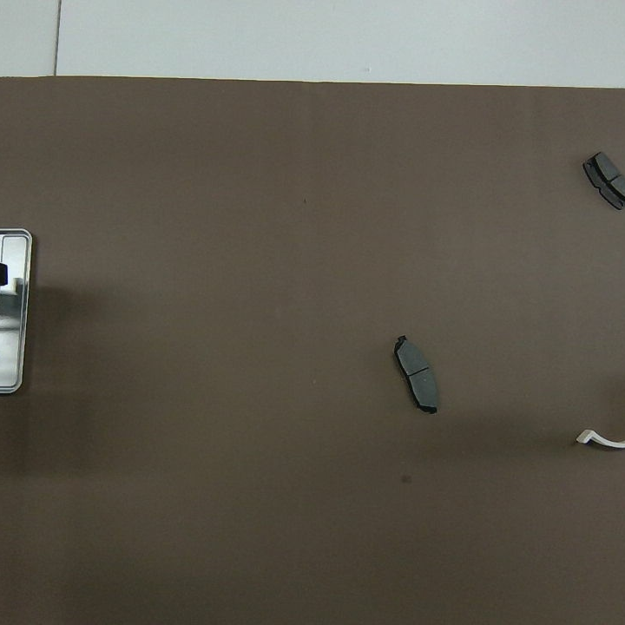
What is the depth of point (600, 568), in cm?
83.4
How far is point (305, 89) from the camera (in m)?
0.931
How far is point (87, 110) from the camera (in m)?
0.923
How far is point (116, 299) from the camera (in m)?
0.883
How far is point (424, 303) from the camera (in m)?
0.886
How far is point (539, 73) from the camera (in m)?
0.937
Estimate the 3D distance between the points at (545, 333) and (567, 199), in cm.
20.8
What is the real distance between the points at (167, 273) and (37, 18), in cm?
46.3
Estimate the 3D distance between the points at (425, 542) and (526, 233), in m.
0.477
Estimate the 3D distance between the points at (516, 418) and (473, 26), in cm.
62.1
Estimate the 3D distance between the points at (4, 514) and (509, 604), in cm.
71.2
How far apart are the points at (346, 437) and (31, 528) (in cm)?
45.6
